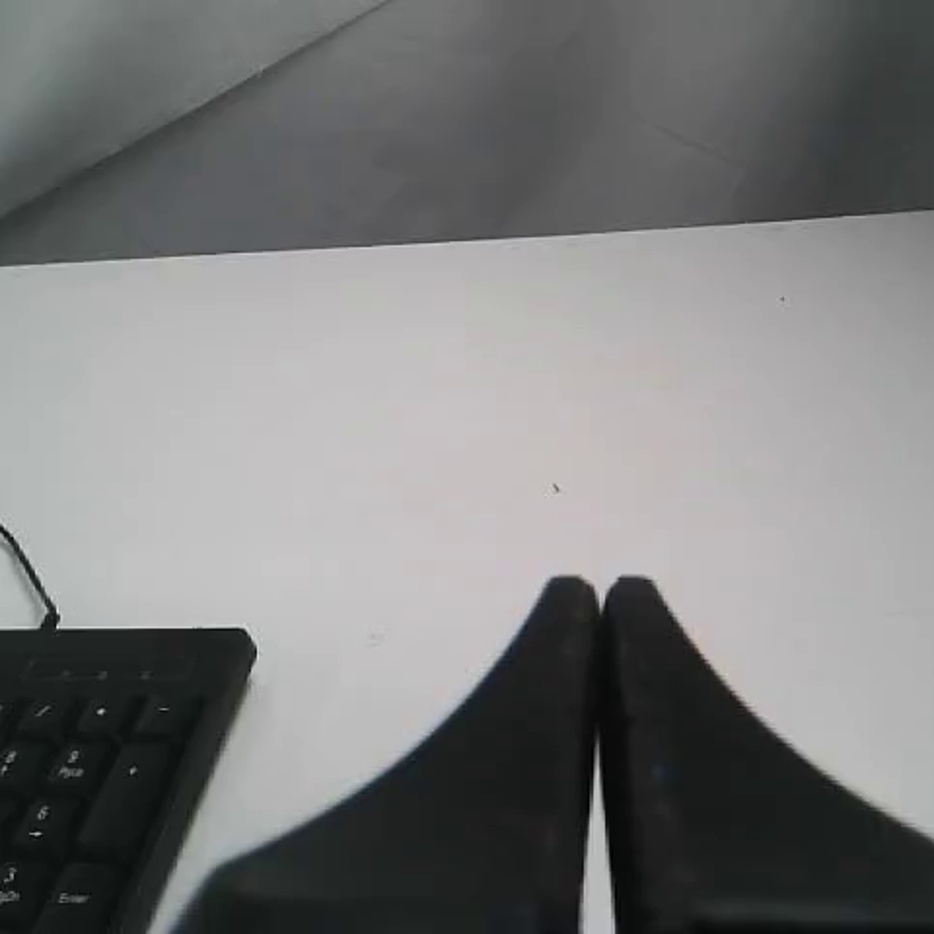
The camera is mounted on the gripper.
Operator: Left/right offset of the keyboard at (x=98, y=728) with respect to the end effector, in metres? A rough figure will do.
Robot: 0.15 m left
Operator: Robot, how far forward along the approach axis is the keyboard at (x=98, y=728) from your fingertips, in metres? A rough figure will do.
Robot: about 0.15 m
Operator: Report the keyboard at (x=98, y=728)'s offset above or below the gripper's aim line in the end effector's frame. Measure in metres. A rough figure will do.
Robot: 0.12 m down
